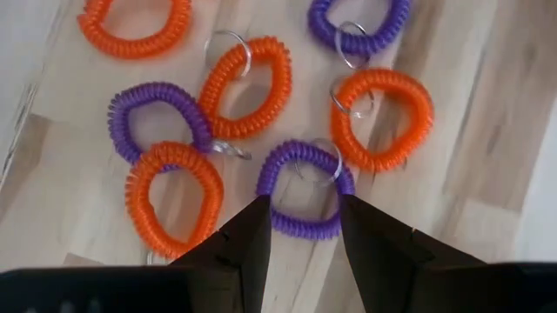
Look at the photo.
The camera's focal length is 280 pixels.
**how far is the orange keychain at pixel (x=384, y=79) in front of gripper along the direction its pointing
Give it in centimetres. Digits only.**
5.2

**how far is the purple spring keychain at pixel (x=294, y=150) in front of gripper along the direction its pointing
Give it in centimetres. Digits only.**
3.9

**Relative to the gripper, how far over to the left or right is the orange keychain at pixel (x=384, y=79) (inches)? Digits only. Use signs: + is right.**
+1.6

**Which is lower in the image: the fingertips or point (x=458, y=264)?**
point (x=458, y=264)

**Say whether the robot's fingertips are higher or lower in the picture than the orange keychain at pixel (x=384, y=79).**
lower

